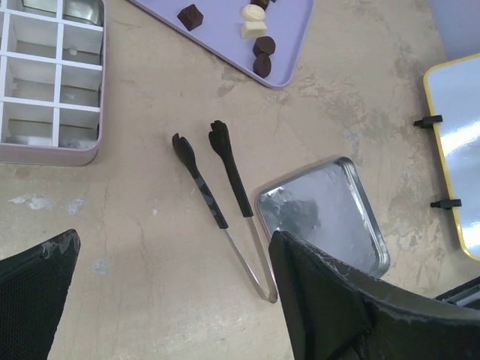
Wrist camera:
**Question:** How far must I push the gripper forward so the fingertips line up with the black tweezers at (x=218, y=134)?
**Answer:** 23.3 centimeters.

**Question:** how much to nudge the hand left or right for the lilac tray at (x=216, y=34)
**Answer:** 3.4 centimeters right.

**Question:** Gripper needs to go left or right to reach the black tweezers at (x=218, y=134)?
**Answer:** Right.

